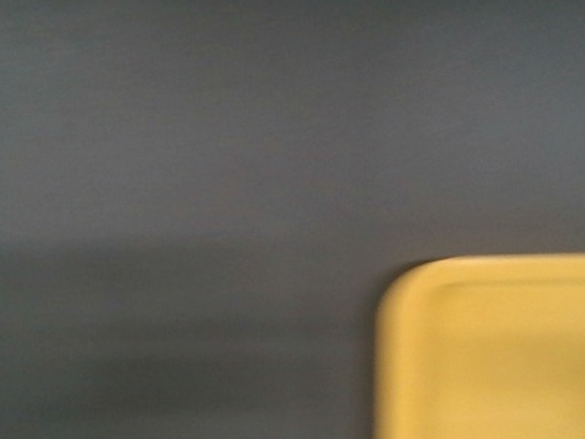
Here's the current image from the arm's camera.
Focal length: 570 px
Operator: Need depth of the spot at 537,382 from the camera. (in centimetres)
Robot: Approx. 35.1 cm
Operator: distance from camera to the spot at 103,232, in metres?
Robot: Approx. 0.352 m
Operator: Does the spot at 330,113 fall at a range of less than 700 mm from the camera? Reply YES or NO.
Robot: YES
